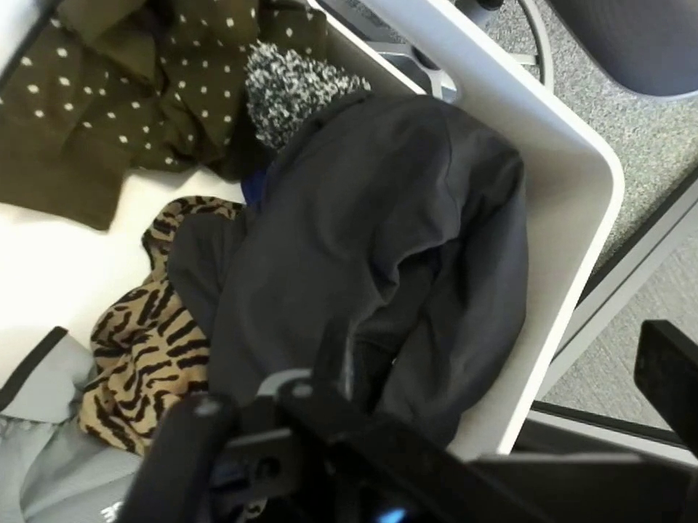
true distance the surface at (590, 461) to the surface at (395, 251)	7 inches
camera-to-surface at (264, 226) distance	11 inches
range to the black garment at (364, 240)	10 inches
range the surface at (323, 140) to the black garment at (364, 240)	2 inches
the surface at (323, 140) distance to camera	11 inches
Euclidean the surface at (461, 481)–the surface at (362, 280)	7 inches
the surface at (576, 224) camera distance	11 inches
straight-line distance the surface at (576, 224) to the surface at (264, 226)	7 inches
